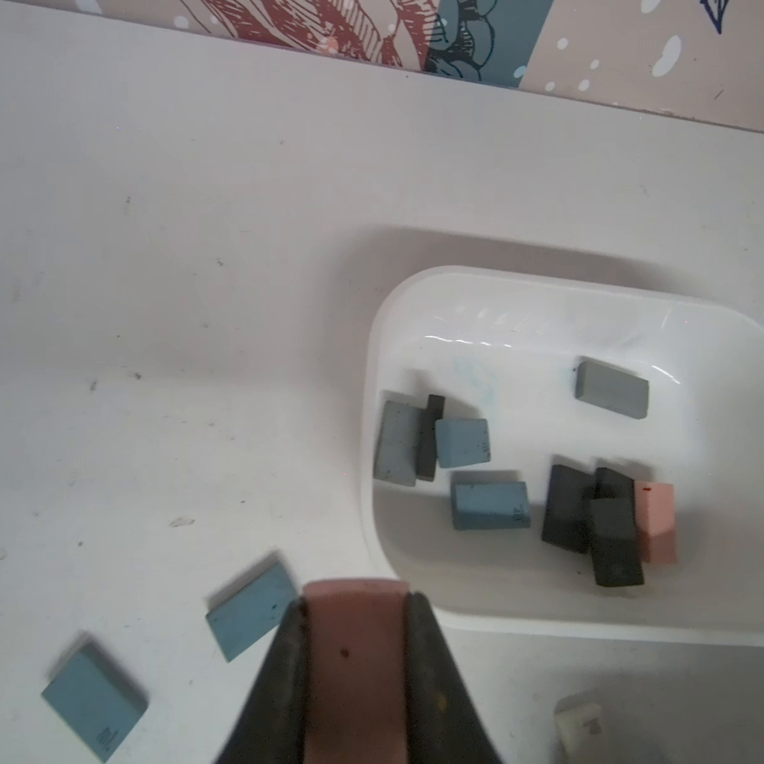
Input: Along whichever side is longest, how long is the blue eraser at (94, 698) in m? Digits only.
Output: 0.044
